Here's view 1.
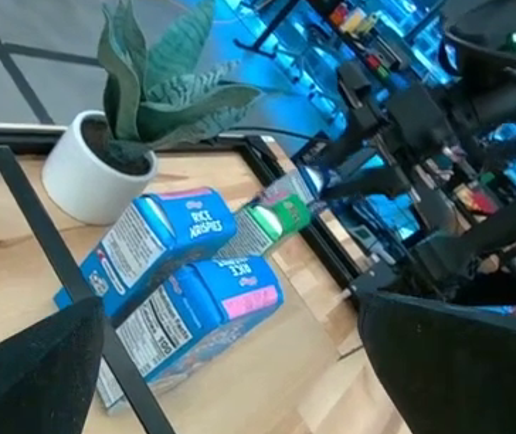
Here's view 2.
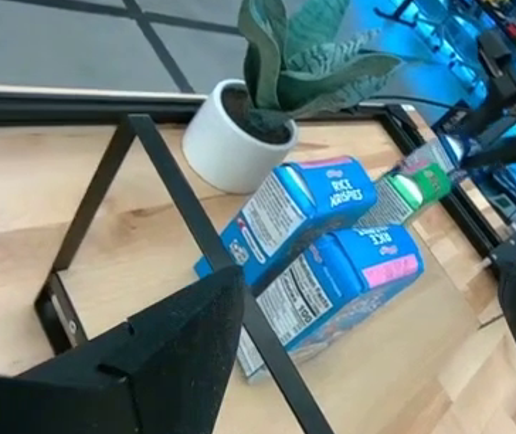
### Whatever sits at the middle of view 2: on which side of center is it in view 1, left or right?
left

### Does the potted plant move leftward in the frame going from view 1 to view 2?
no

